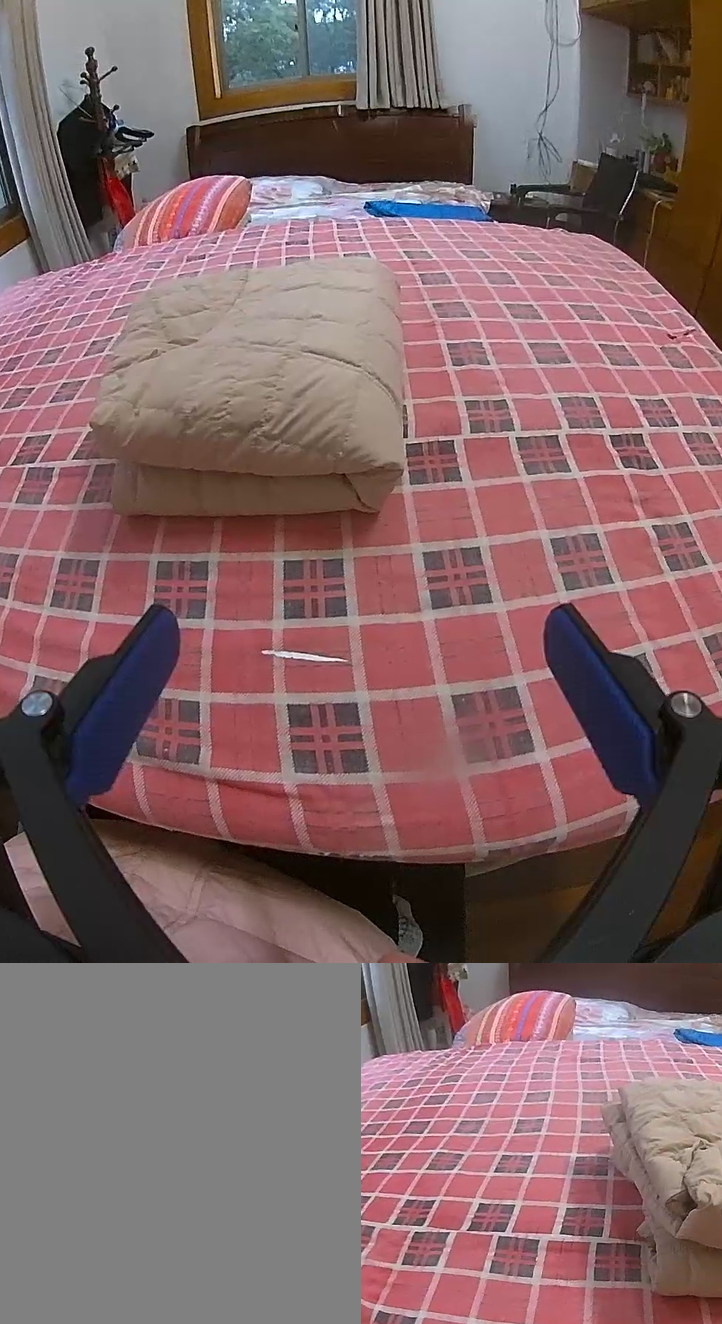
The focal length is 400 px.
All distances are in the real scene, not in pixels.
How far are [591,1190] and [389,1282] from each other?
0.206m

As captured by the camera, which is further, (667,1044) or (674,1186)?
(667,1044)

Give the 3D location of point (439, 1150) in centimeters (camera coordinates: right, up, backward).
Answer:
(-12.5, -0.6, -47.9)

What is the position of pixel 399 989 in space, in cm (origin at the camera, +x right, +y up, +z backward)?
(-75.3, 83.4, -191.5)

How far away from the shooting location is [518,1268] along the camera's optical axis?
304 mm

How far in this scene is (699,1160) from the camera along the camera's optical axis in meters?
0.264

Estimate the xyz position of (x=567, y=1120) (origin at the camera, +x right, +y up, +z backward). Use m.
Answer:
(0.032, 0.030, -0.509)

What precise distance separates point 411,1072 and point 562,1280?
2.099 feet

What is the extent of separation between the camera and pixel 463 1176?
0.426 m

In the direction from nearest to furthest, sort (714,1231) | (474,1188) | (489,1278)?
(714,1231) → (489,1278) → (474,1188)

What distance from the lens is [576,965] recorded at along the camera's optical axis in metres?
2.515

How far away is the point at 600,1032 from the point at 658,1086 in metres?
1.731

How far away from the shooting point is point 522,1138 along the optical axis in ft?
1.579

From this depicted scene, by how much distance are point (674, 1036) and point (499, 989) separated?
4.463 feet

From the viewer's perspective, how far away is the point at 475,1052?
0.865 m

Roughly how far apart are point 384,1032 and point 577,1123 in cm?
172.7

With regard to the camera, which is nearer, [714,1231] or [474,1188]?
[714,1231]

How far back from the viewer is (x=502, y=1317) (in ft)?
0.863

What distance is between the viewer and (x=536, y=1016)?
160.0cm

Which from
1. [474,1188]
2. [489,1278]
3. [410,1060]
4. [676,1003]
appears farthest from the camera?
[676,1003]

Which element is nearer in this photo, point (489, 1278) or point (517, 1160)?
point (489, 1278)

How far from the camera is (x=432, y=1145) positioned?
0.494 metres
